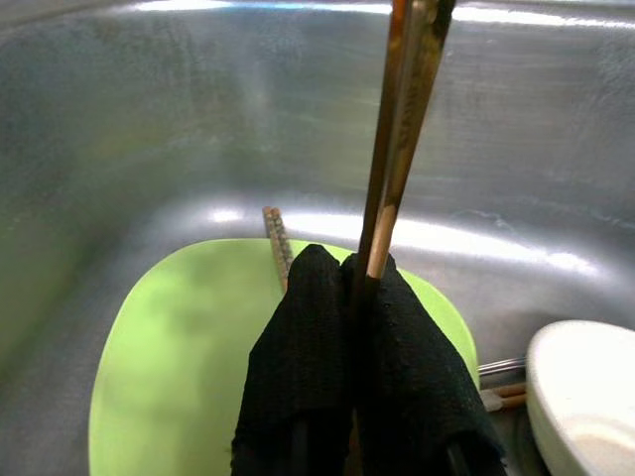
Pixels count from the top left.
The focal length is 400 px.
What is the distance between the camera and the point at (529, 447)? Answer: 223 mm.
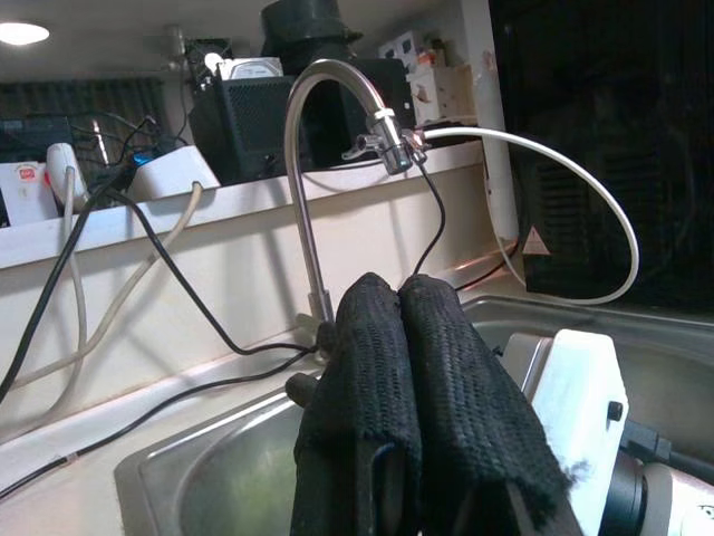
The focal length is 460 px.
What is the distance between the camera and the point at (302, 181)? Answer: 575 mm.
